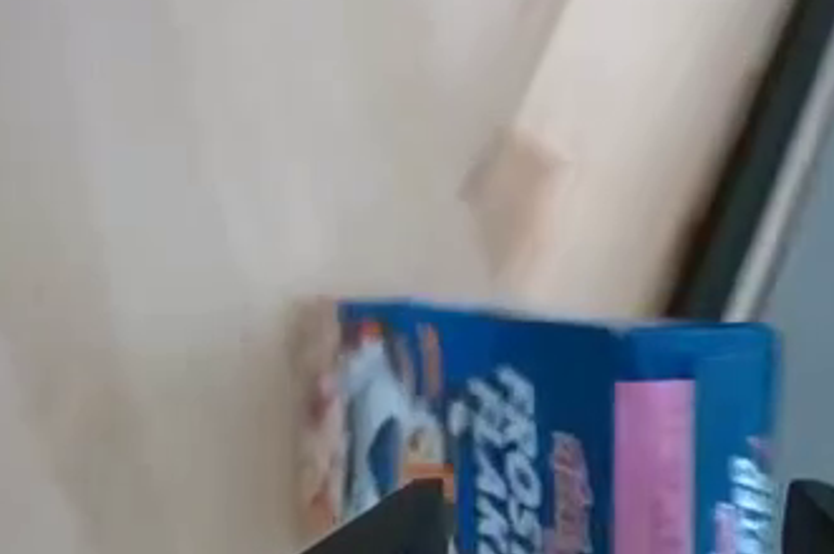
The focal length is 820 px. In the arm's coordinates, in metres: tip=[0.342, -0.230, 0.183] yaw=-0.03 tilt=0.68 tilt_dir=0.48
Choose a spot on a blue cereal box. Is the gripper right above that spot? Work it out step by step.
Blue cereal box: pixel (560, 537)
Going straight down, the gripper lands at: (583, 504)
Offset right in the picture ≈ 0.000 m
Offset up in the picture ≈ -0.006 m
Picture right, in the arm's axes = (cos(yaw), sin(yaw)) = (cos(-0.03), sin(-0.03)) = (1.000, -0.030)
Picture up, in the arm's axes = (-sin(yaw), cos(yaw)) = (0.030, 1.000)
Move = offset right × picture right + offset up × picture up = 0.000 × (1.000, -0.030) + (-0.006) × (0.030, 1.000) = (0.000, -0.006) m
New position = tip + move = (0.342, -0.230) + (0.000, -0.006) = (0.342, -0.236) m
Distance to move = √(0.000² + (-0.006)²) = 0.006 m
Lined up (within 0.02 m)? 0.006 < 0.02, so yes
